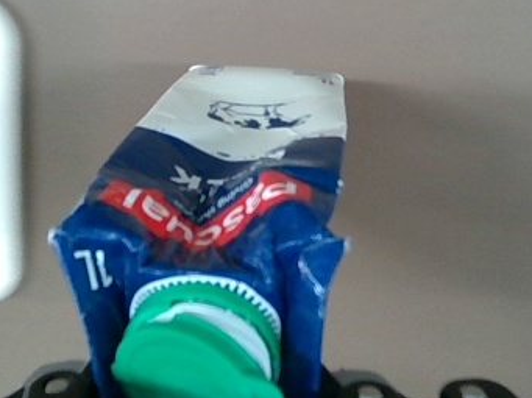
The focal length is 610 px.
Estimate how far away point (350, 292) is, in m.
0.401
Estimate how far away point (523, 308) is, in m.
0.389
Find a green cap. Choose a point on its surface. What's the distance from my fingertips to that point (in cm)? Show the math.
Where the fingertips would meet: at (210, 340), depth ≈ 16.4 cm
Green cap: at (195, 367), depth ≈ 10.4 cm
Ahead = object depth - fingertip depth = 10.4 - 16.4 = -6.0 cm
Right of the fingertips ≈ 0.1 cm
Down from the fingertips ≈ -1.7 cm
Total distance = sqrt(ahead^2 + right^2 + down^2) = sqrt((-6.0)^2 + 0.1^2 + (-1.7)^2) = 6.2 cm
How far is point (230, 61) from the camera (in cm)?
37.5
